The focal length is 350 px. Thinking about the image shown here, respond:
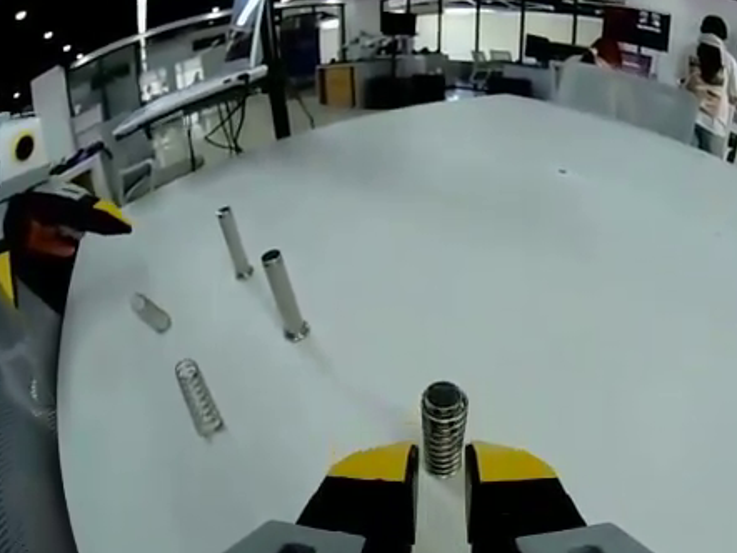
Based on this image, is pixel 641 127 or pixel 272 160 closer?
pixel 272 160

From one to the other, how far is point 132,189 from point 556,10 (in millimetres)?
5516

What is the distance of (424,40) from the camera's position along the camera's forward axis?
4.839 meters

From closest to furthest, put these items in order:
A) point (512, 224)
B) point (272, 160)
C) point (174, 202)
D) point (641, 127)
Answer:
1. point (512, 224)
2. point (174, 202)
3. point (272, 160)
4. point (641, 127)

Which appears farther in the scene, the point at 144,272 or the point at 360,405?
the point at 144,272

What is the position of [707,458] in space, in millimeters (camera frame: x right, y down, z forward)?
(165, 93, 96)

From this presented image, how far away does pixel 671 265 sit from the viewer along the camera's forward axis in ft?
0.732

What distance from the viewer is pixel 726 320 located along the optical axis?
16.2cm

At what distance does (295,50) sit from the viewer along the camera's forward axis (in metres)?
4.652

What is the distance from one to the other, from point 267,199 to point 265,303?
200mm

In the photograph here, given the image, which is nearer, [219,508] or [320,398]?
[219,508]

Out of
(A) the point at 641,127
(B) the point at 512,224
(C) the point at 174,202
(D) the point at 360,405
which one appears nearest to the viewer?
(D) the point at 360,405

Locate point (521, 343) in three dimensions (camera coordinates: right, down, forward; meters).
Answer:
(0.086, 0.039, 0.186)

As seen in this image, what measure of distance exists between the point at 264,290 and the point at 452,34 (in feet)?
19.753

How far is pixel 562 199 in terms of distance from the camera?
13.24 inches

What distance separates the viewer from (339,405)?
0.559 feet

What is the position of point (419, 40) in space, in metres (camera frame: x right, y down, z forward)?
(0.662, -3.899, 4.865)

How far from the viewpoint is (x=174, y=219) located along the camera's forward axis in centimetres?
40.8

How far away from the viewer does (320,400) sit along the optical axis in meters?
0.174

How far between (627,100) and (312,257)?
102.2cm

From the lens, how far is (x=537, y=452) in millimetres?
132

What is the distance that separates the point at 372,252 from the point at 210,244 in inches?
6.74

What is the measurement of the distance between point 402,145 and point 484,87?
4.885 meters
